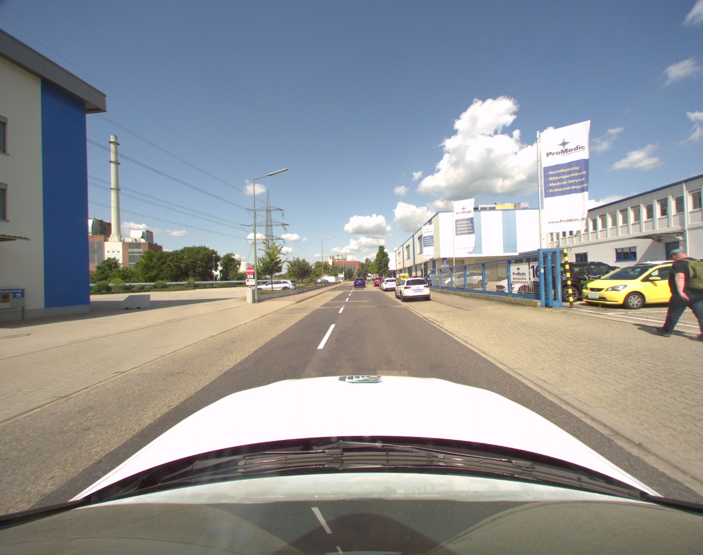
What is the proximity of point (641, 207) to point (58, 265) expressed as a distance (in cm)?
4239

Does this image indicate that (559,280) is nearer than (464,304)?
Yes

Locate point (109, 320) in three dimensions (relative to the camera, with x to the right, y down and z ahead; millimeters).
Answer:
(-10626, 1904, 11317)

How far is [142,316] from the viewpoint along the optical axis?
12.6 metres

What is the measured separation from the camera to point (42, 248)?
13107 millimetres

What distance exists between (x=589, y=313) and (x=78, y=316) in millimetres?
21738

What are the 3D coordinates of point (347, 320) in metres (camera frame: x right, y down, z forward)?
(-0.33, 1.58, 9.51)

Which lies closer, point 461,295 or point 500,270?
point 500,270

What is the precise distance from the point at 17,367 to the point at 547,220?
16.0 m

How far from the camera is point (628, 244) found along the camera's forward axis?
24.7 meters

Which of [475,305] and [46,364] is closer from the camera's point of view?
[46,364]

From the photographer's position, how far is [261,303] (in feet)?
57.4

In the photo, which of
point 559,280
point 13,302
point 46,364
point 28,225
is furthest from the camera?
point 28,225

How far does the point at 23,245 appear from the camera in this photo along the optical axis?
12.5 metres

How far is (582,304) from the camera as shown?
33.0ft

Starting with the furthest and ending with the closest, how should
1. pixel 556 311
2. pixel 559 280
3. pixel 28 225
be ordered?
pixel 28 225, pixel 559 280, pixel 556 311

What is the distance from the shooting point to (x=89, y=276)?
15.2m

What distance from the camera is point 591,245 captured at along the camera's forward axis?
94.1 ft

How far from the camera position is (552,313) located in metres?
8.35

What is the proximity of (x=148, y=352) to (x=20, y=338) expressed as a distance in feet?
18.3

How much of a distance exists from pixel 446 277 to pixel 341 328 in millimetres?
15042

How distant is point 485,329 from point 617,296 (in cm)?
539

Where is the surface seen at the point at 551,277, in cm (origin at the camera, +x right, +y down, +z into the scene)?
(707, 4, 951)
